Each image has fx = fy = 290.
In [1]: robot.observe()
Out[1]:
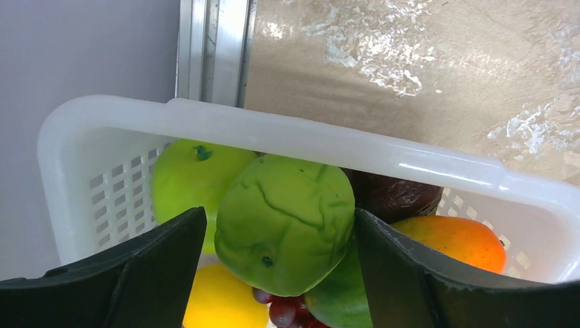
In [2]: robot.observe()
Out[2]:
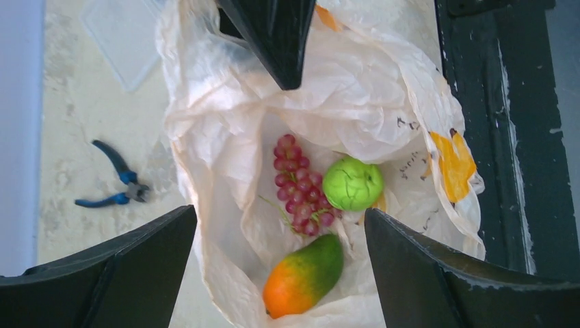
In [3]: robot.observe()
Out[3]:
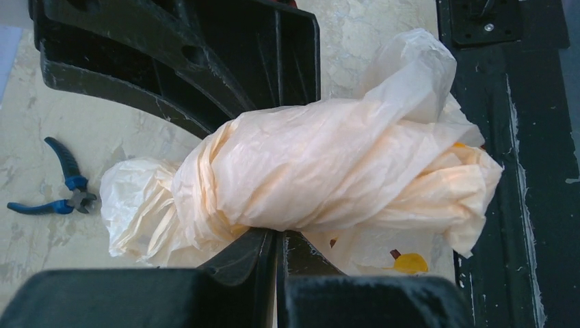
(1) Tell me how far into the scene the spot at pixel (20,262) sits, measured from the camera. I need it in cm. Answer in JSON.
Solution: {"estimate_cm": 41}
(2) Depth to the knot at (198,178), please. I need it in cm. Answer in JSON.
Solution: {"estimate_cm": 11}
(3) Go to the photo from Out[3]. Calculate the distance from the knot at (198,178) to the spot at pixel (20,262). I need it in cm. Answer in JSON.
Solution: {"estimate_cm": 48}
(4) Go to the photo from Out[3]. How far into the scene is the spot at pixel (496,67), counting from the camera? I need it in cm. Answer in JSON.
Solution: {"estimate_cm": 32}
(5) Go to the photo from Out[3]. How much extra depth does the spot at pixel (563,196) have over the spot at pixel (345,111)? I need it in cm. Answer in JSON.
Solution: {"estimate_cm": 17}
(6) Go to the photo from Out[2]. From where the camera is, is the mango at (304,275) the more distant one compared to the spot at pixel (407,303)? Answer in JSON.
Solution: {"estimate": true}
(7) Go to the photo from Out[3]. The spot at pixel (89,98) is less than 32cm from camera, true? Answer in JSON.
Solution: {"estimate": false}
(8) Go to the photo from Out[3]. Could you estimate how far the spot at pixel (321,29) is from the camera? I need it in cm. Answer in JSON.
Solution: {"estimate_cm": 40}
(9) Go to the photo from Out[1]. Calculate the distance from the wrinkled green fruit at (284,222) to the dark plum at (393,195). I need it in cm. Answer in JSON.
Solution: {"estimate_cm": 9}
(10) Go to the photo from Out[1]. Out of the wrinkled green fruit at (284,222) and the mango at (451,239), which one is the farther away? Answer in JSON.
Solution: {"estimate": "mango"}
